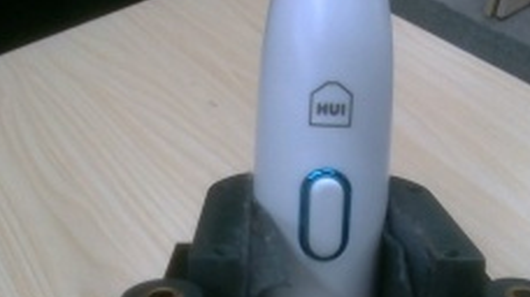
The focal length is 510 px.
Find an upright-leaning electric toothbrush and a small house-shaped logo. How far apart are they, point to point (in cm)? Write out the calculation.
Upright-leaning electric toothbrush: at (326, 75), depth ≈ 8.1 cm
Small house-shaped logo: at (331, 105), depth ≈ 8.2 cm
Difference in the image plane ≈ 0.5 cm
Depth difference = 8.2 - 8.1 = 0.1 cm
Distance = sqrt(difference in the image plane^2 + depth difference^2) = sqrt(0.5^2 + 0.1^2) = 0.5 cm
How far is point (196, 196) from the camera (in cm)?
33.4
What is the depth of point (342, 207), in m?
0.085
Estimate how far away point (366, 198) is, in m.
0.086
